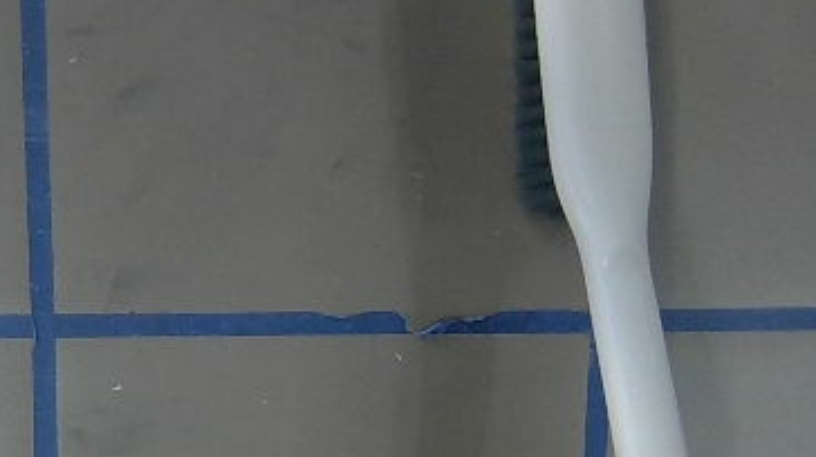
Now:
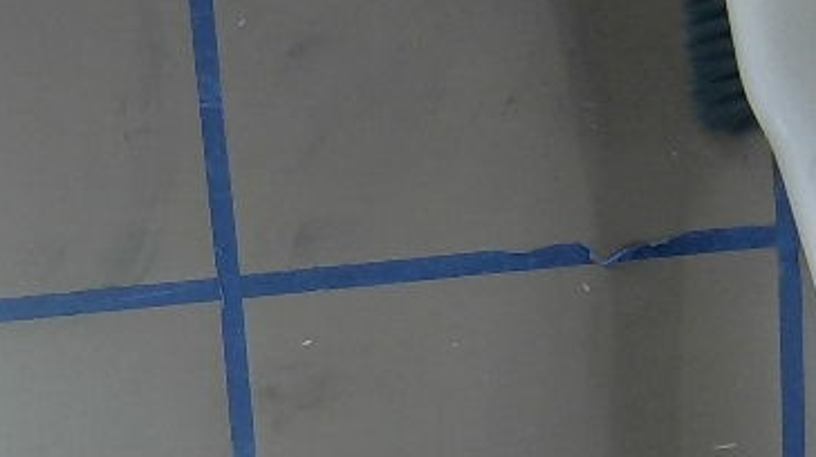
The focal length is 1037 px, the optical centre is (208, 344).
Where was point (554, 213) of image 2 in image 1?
[373, 280]
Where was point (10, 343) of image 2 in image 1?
out of view
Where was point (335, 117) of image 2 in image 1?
[161, 164]
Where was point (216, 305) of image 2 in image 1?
[27, 342]
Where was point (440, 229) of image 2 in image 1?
[259, 286]
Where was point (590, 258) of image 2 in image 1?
[405, 328]
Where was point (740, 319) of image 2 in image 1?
[548, 400]
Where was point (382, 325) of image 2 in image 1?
[194, 377]
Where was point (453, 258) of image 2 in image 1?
[270, 316]
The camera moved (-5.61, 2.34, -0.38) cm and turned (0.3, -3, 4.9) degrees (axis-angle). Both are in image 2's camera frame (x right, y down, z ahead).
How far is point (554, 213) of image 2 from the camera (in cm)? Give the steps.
Same point in image 1: (373, 280)
Lens distortion: small
Corrected for the turn = (373, 280) rotated by (-0.3, 3, -4.9) degrees = (423, 269)
Disparity in x = 423 - 554 = -131 px
Pixels from centre = 423 - 208 = 215 px
Depth = (focal length × move right - pixels from centre × move ahead) / disparity = (1037 × (-5.61) - 215 × (-0.38)) / (-131) = (-5817.57 - (-81.7)) / (-131) = -5735.87 / (-131) = 43.8 cm
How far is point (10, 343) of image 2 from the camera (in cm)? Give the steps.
Same point in image 1: out of view, so can't triangulate
Estimated depth ≈ 44.4 cm
